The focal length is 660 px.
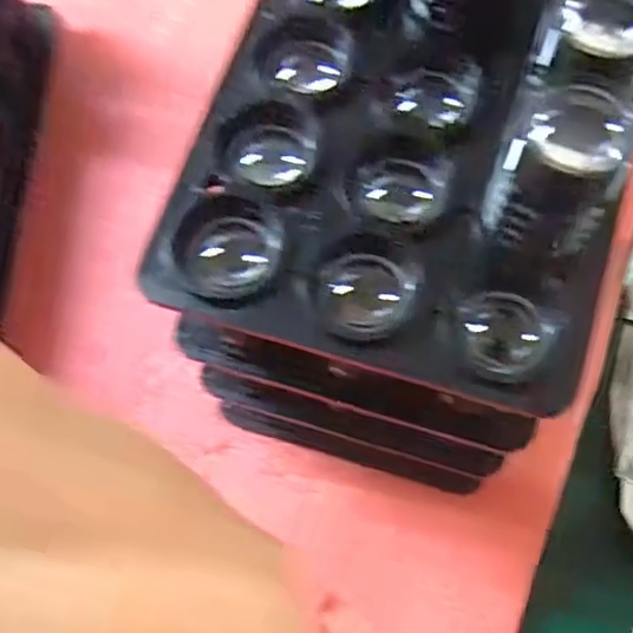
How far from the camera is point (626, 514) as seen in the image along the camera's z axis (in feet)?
0.741

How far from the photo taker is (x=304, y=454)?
23.4 cm

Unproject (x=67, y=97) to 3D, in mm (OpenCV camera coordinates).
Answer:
(-108, -92, 312)

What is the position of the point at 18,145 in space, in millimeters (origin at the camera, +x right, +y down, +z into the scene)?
(-121, -66, 288)

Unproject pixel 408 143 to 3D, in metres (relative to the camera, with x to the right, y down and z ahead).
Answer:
(0.023, -0.040, 0.168)

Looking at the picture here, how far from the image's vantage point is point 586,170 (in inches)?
4.80

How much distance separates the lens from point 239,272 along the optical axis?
0.501 ft

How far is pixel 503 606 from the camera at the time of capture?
8.30 inches

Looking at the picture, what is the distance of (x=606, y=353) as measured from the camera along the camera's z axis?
0.253 m

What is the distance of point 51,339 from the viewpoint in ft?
0.845

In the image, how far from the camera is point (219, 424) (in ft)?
0.798

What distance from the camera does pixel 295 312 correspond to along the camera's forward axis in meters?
0.150
